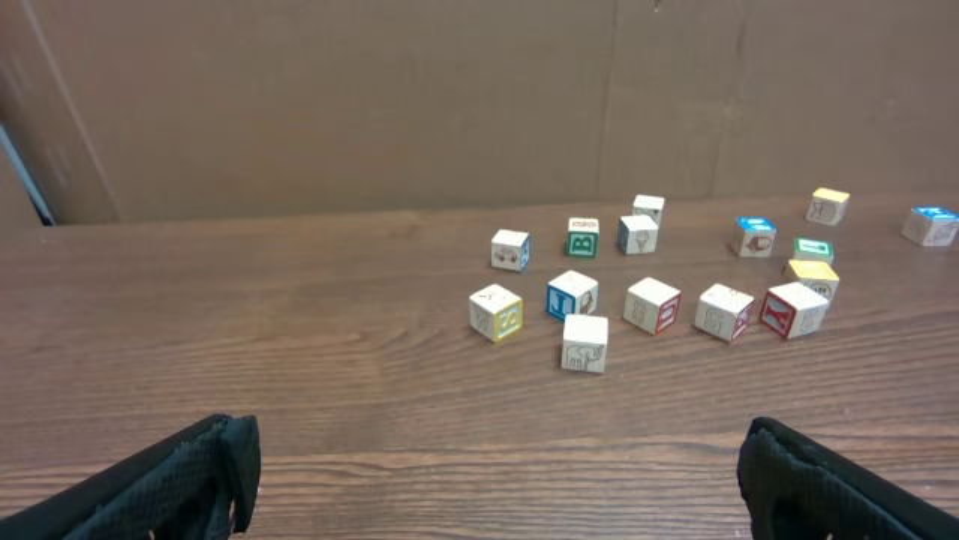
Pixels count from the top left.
I'm wondering whether the lettered cube seen at [724, 309] is less wide than 1.6 centimeters.
[A] No
[B] Yes
-> A
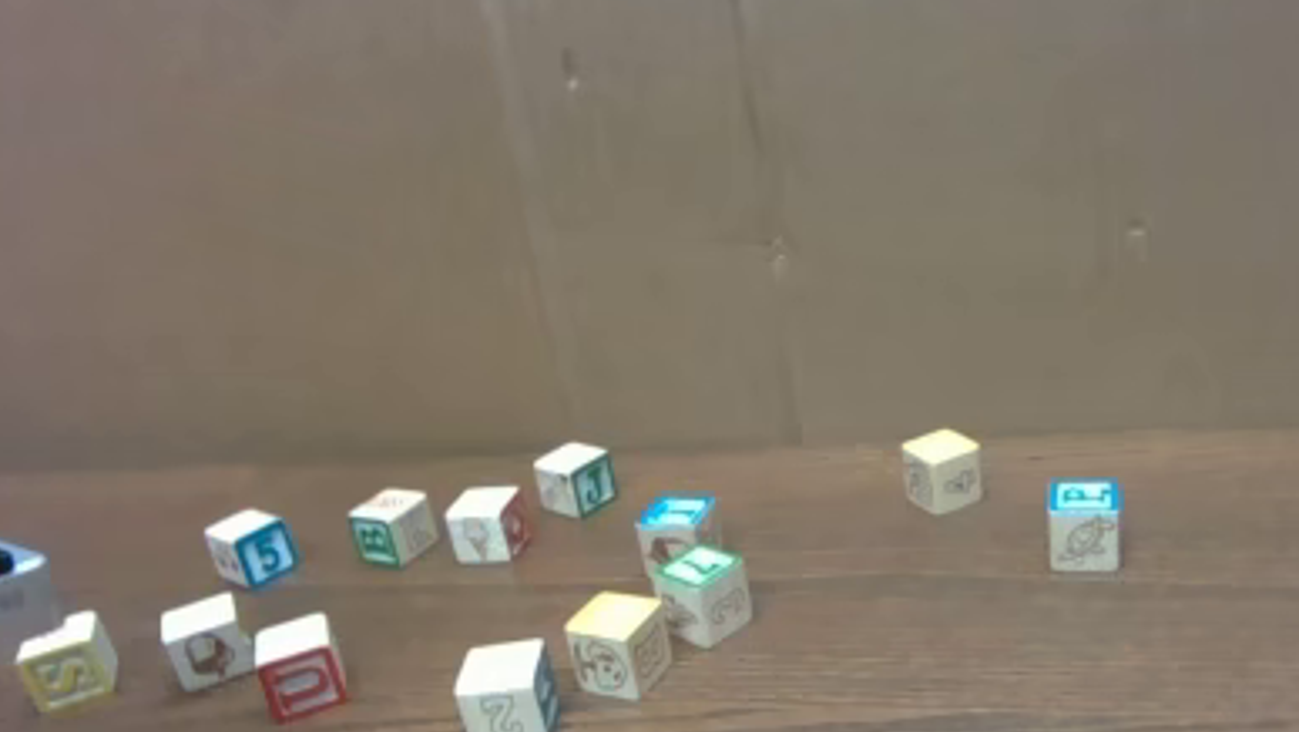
I'm wondering whether the red-edged cube seen at [300, 656] is less wide than 6 centimeters.
[A] Yes
[B] No
-> A
